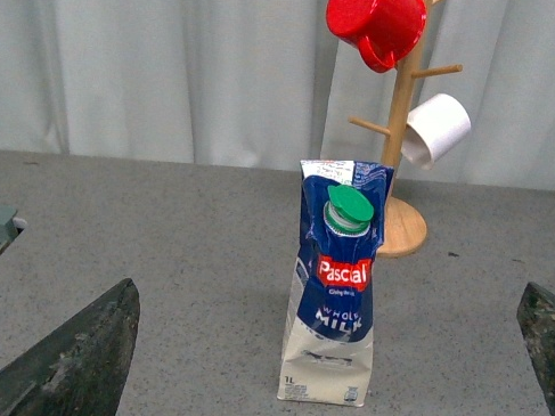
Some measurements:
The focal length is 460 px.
The depth of the milk @ <333, 284> is twenty-nine centimetres.
Of point <391, 24> and point <547, 140>, the camera is farther from point <547, 140>.
Between point <0, 284> and point <530, 200>, the lens is nearest to point <0, 284>.
Relative to the camera, point <481, 135> sits at a depth of sixty-eight centimetres.
The camera is separated from point <136, 31> by sixty-two centimetres.
From the viewpoint of this photo, point <514, 39> is sixty centimetres away.
